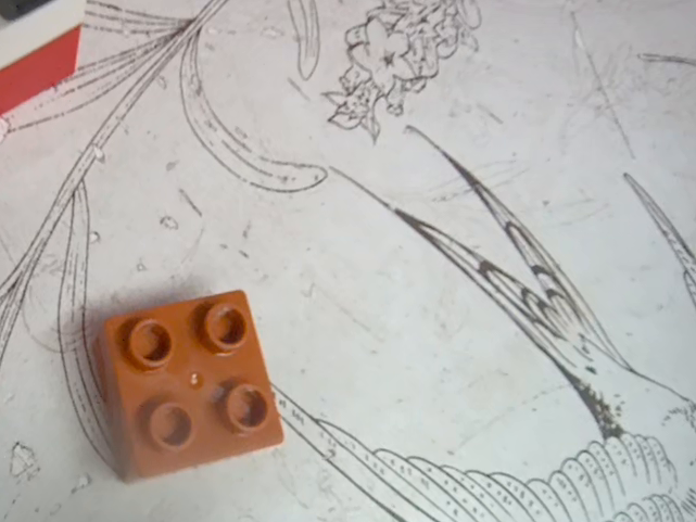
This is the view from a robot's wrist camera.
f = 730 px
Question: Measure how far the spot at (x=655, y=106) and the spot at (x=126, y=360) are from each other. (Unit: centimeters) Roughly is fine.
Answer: 18 centimeters

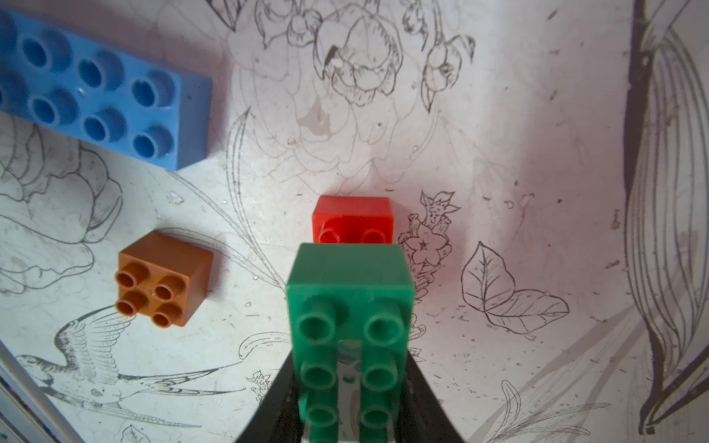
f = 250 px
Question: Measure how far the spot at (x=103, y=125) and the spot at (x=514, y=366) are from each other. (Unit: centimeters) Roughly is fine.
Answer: 22 centimeters

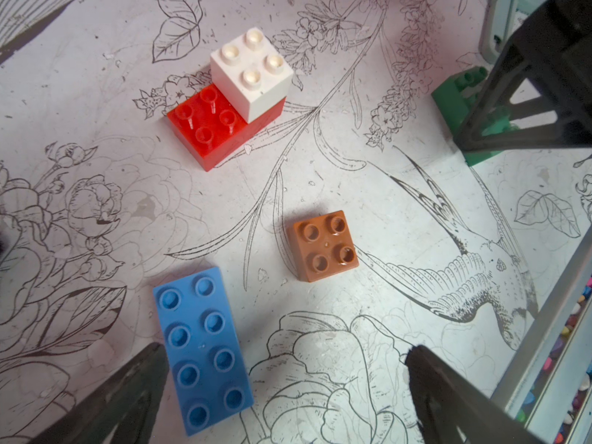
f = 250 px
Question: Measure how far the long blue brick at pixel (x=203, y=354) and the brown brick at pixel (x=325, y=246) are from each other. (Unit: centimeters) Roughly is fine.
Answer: 8 centimeters

